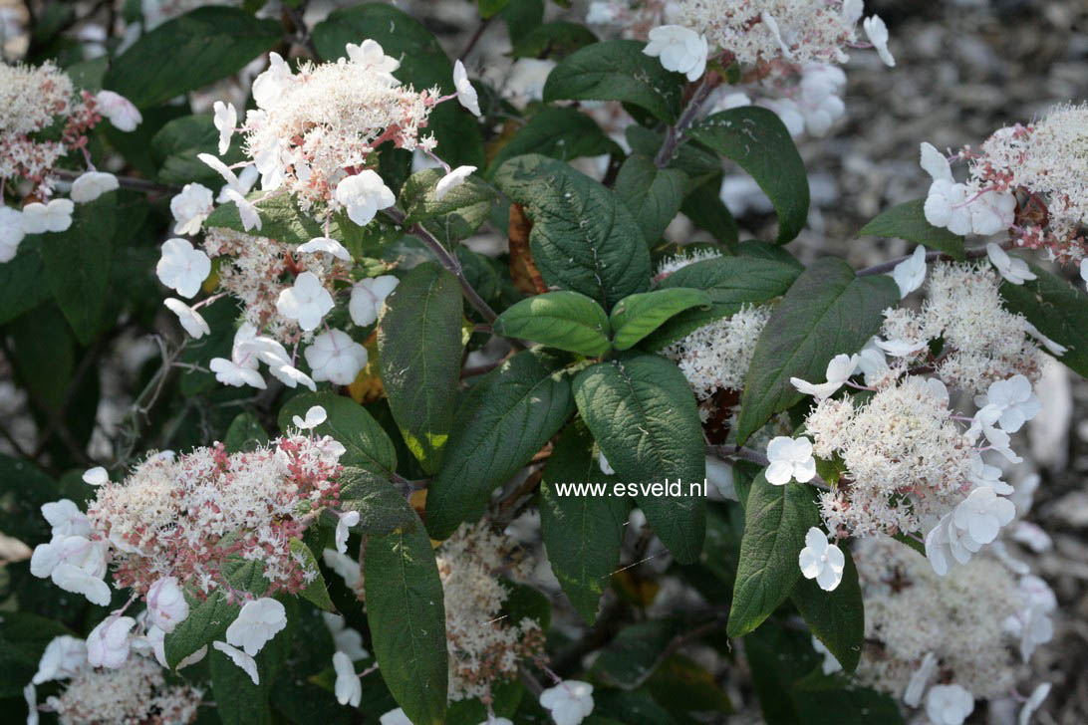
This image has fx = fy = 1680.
breadth of the white sterile floret at (679, 50) = 3.1 centimetres
breadth of the green leaf at (650, 441) = 4.2 centimetres
distance camera to the green leaf at (650, 441) = 71.8 centimetres
